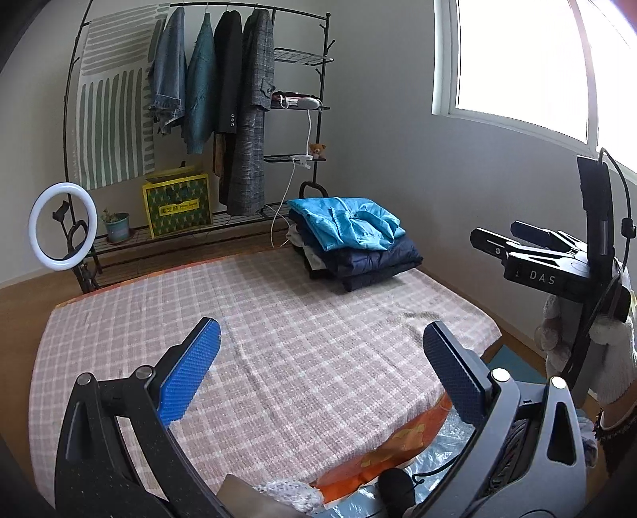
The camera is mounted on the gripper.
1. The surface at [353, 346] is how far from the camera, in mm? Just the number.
461
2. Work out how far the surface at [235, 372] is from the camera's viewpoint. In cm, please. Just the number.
38.0
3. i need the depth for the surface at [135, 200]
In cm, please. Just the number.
104.8
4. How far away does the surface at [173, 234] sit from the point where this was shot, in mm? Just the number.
1038
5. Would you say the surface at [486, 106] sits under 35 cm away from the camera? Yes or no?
no
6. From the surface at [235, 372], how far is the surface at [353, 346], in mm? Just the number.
234
